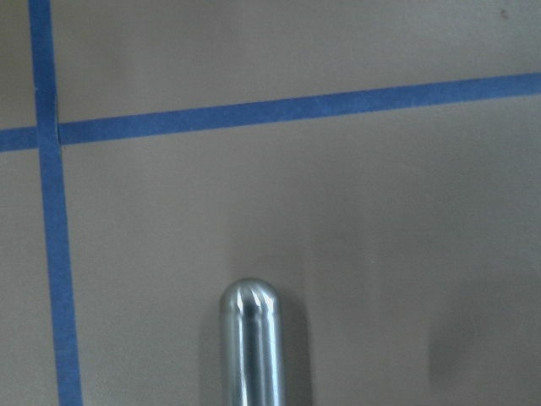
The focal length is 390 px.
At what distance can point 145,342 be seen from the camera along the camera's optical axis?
0.17 m

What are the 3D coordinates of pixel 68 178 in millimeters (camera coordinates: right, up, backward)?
(-89, 12, -173)

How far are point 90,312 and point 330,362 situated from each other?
0.348ft

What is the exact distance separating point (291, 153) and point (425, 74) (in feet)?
0.23

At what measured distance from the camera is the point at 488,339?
168 mm

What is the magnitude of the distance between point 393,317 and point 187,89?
5.29 inches

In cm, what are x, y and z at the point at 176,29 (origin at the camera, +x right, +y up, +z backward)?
(-4.2, 7.9, -17.6)

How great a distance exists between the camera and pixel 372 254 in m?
0.17

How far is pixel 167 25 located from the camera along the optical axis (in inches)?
6.94

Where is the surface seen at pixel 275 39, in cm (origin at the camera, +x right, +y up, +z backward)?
(0.2, 7.4, -17.6)

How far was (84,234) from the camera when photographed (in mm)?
172

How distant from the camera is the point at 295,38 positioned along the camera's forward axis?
0.18 meters

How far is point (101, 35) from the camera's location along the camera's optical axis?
176 mm

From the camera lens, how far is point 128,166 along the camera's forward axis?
6.82 inches

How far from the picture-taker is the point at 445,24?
6.92 inches

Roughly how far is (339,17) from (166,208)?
115 mm

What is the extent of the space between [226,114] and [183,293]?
0.08m

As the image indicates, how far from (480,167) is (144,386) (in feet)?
0.57
